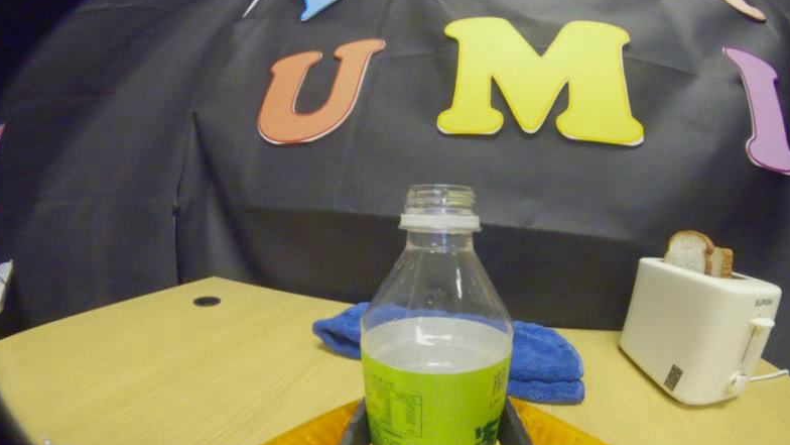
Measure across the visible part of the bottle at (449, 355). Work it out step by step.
Actual span ~ 5.3 cm
Edges: (363, 355), (509, 355)
Span in pixels = 509 - 363 = 146 px
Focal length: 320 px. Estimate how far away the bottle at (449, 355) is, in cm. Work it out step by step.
Depth = focal length * actual span / span in pixels = 320 * 5.3 / 146 = 11.6 cm
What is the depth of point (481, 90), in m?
0.492
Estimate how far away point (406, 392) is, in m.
0.103
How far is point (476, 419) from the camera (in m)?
0.107
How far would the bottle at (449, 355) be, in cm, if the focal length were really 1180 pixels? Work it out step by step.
Depth = focal length * actual span / span in pixels = 1180 * 5.3 / 146 = 42.8 cm
